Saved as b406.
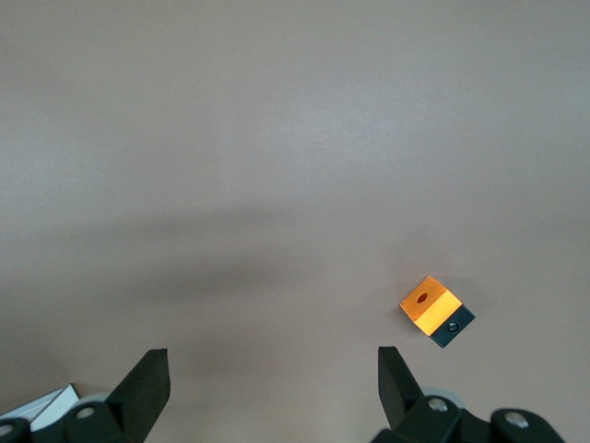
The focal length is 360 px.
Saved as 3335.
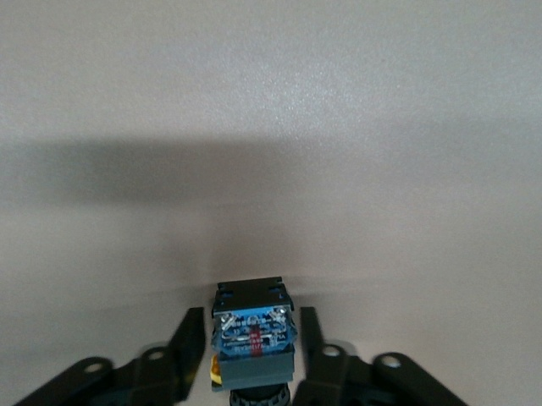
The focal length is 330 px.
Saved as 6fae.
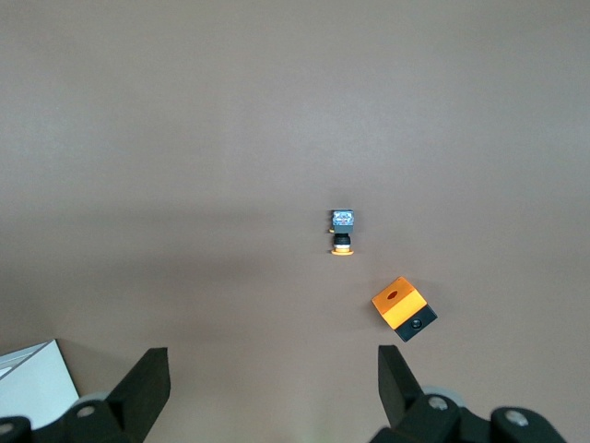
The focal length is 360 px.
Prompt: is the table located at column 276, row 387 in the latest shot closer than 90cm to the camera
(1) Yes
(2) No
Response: (1) Yes

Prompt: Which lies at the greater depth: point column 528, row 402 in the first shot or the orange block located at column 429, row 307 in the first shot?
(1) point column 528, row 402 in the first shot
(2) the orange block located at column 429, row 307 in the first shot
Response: (1) point column 528, row 402 in the first shot

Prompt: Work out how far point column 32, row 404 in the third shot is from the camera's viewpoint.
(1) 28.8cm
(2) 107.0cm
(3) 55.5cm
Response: (3) 55.5cm

